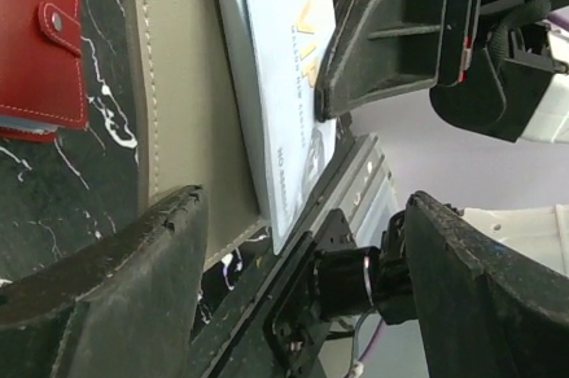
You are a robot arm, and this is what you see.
Prompt: If the hand keeps moving straight where it points, how far until the fingertips are level with the pale silvery card at (285, 44)?
Options: 0.03 metres | 0.06 metres
Response: 0.03 metres

